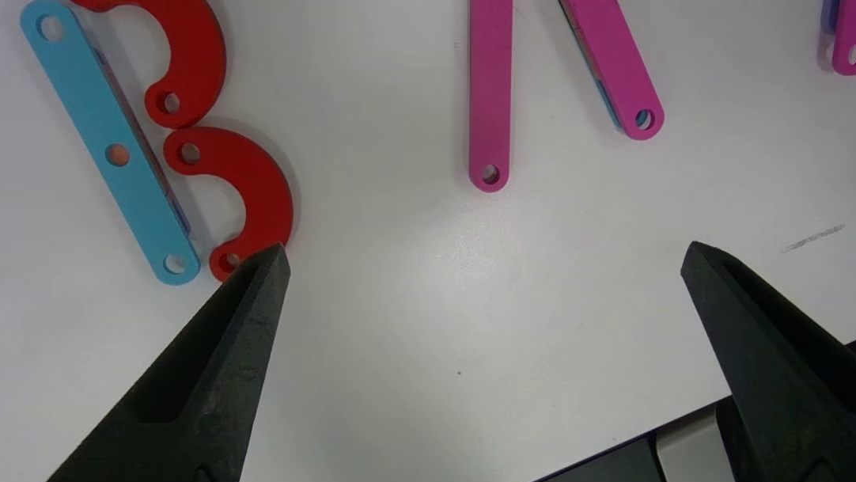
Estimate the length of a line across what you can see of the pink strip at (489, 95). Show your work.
Real size ≈ 1.8 cm
Endpoints: (470, 95), (510, 96)
Apparent size = √((510 - 470)² + (96 - 95)²) = 40 px
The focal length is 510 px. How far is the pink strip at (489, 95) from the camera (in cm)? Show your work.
Distance from the camera = focal length · real size / apparent size = 510 · 1.8 / 40 = 22.9 cm
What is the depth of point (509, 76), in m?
0.227
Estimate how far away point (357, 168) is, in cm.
23.8
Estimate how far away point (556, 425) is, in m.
0.289
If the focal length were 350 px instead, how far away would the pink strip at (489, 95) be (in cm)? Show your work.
Distance from the camera = focal length · real size / apparent size = 350 · 1.8 / 40 = 15.8 cm
